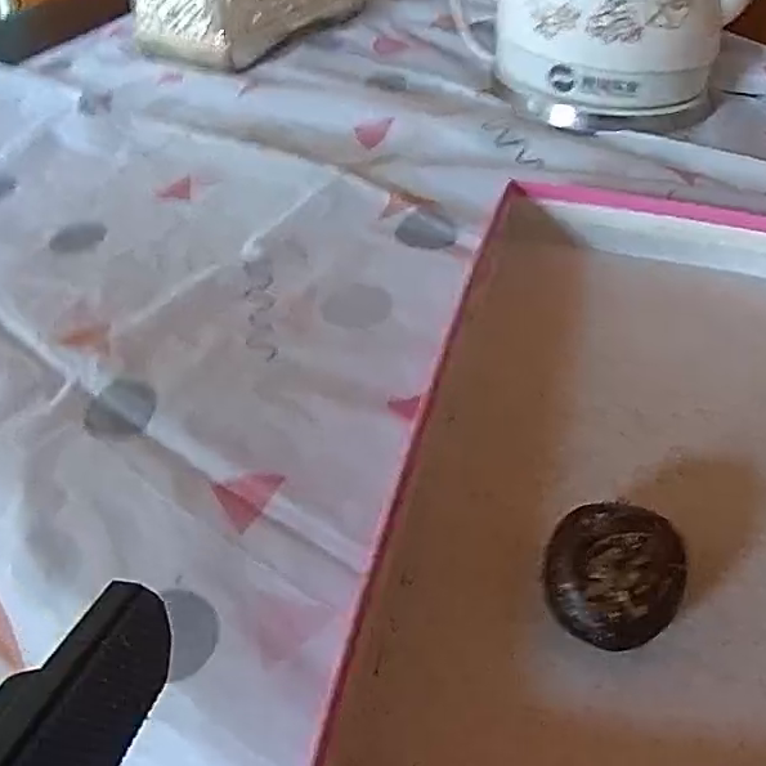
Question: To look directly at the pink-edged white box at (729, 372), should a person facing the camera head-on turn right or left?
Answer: left

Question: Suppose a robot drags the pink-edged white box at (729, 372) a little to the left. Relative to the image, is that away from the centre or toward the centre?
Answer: toward the centre

